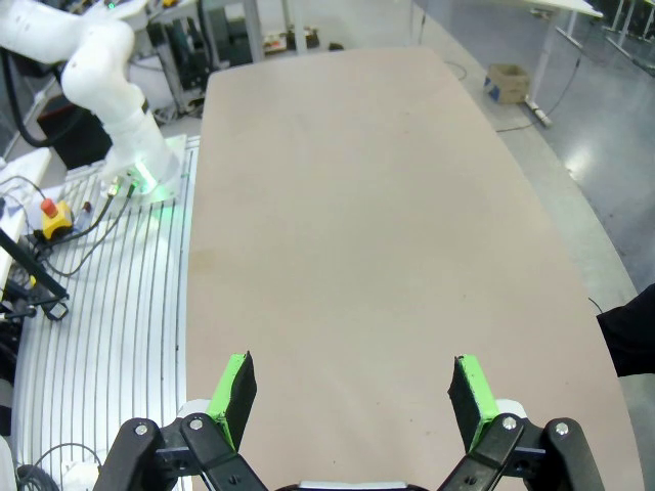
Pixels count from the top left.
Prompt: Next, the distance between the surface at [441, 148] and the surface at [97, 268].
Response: about 77.4 cm

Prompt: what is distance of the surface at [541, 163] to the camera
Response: about 182.0 cm

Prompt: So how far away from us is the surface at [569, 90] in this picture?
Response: about 226.7 cm

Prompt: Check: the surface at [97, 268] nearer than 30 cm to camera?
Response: nope

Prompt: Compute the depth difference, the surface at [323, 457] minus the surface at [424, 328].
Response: about -7.8 cm

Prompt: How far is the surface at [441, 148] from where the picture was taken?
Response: about 64.5 cm

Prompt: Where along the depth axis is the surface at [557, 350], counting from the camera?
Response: about 42.6 cm

